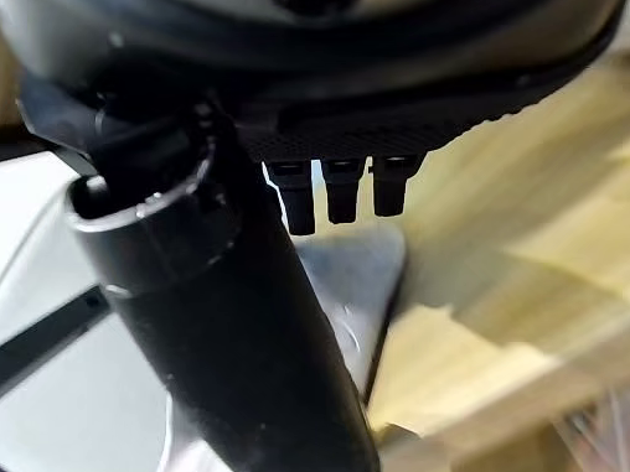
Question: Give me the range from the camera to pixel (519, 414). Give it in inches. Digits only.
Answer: 4.4

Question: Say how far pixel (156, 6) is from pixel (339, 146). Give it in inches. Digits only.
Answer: 1.5

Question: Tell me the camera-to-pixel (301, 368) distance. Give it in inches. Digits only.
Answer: 2.8

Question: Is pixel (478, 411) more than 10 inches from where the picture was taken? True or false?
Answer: false

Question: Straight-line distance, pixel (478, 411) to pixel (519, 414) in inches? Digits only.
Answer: 0.5

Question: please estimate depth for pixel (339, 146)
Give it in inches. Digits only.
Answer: 2.8

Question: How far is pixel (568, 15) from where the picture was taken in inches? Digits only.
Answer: 1.8

